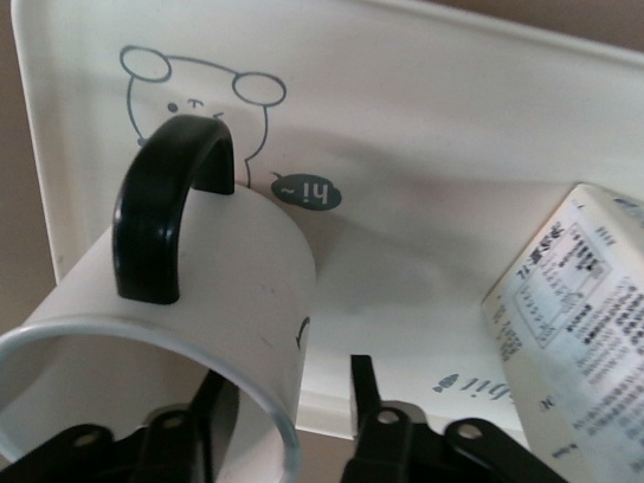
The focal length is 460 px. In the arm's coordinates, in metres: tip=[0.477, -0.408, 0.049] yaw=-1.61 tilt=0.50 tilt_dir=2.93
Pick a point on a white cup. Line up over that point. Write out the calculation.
White cup: at (225, 275)
Where the gripper would land: (294, 382)
Offset right in the image ≈ -0.016 m
Offset up in the image ≈ 0.054 m
Image right, in the arm's axes = (cos(yaw), sin(yaw)) = (cos(-1.61), sin(-1.61)) = (-0.039, -0.999)
Image up, in the arm's axes = (-sin(yaw), cos(yaw)) = (0.999, -0.039)
Move = offset right × image right + offset up × image up = -0.016 × (-0.039, -0.999) + 0.054 × (0.999, -0.039) = (0.055, 0.014) m
Target = tip + move = (0.477, -0.408) + (0.055, 0.014) = (0.532, -0.394) m
Distance to move = √(0.055² + 0.014²) = 0.057 m
Already lined up (within 0.02 m)? 0.057 ≥ 0.02, so no
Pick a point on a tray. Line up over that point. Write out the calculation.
Tray: at (438, 97)
Where the gripper would land: (294, 382)
Offset right in the image ≈ 0.048 m
Offset up in the image ≈ 0.087 m
Image right, in the arm's axes = (cos(yaw), sin(yaw)) = (cos(-1.61), sin(-1.61)) = (-0.039, -0.999)
Image up, in the arm's axes = (-sin(yaw), cos(yaw)) = (0.999, -0.039)
Move = offset right × image right + offset up × image up = 0.048 × (-0.039, -0.999) + 0.087 × (0.999, -0.039) = (0.085, -0.051) m
Target = tip + move = (0.477, -0.408) + (0.085, -0.051) = (0.562, -0.459) m
Distance to move = √(0.085² + (-0.051)²) = 0.099 m
Already lined up (within 0.02 m)? 0.099 ≥ 0.02, so no
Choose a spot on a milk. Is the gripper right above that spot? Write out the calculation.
Milk: at (603, 334)
Where the gripper would land: (294, 382)
Offset right in the image ≈ 0.097 m
Offset up in the image ≈ 0.032 m
Image right, in the arm's axes = (cos(yaw), sin(yaw)) = (cos(-1.61), sin(-1.61)) = (-0.039, -0.999)
Image up, in the arm's axes = (-sin(yaw), cos(yaw)) = (0.999, -0.039)
Move = offset right × image right + offset up × image up = 0.097 × (-0.039, -0.999) + 0.032 × (0.999, -0.039) = (0.028, -0.098) m
Target = tip + move = (0.477, -0.408) + (0.028, -0.098) = (0.505, -0.506) m
Distance to move = √(0.028² + (-0.098)²) = 0.102 m
Lined up (within 0.02 m)? 0.102 ≥ 0.02, so no
